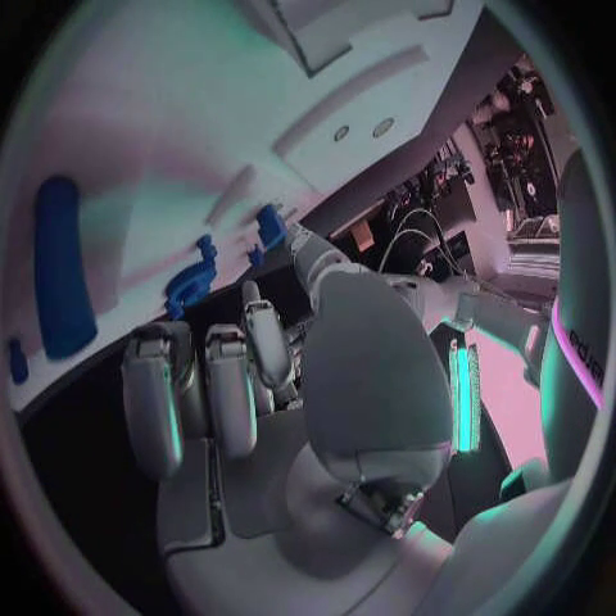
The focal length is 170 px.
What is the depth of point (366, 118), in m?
0.092
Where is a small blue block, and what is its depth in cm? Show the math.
Pixel: (272, 230)
Opposite edges: (263, 206), (278, 245)
Span in pixels = sqrt((278 - 263)^2 + (245 - 206)^2) = 42 px
Real span: about 3.2 cm
Depth = focal length * real span / span in pixels = 170 * 3.2 / 42 = 13.0 cm
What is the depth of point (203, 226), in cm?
11.5
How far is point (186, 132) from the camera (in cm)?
4.7
